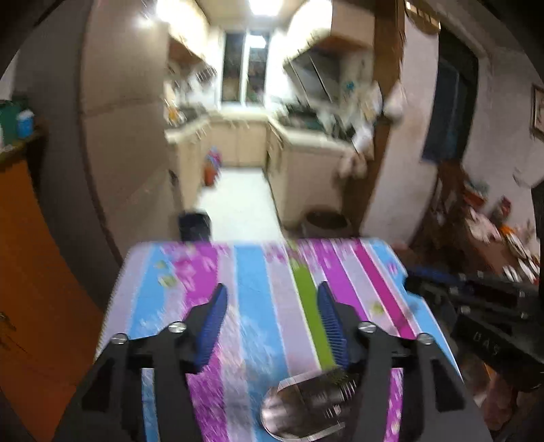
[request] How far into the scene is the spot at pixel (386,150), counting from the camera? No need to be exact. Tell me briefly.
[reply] The distance from the camera to the spot at pixel (386,150) is 1.16 m.
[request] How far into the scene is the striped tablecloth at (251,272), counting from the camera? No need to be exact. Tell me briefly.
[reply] The distance from the camera to the striped tablecloth at (251,272) is 0.49 m.
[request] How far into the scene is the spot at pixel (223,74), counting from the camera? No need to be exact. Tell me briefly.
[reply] The distance from the camera to the spot at pixel (223,74) is 2.52 m.
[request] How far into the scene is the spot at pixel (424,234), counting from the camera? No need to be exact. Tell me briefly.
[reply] The distance from the camera to the spot at pixel (424,234) is 1.55 m.
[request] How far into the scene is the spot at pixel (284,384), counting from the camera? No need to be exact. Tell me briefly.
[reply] The distance from the camera to the spot at pixel (284,384) is 0.18 m.
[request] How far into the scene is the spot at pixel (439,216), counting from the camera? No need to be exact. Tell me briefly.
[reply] The distance from the camera to the spot at pixel (439,216) is 1.48 m.
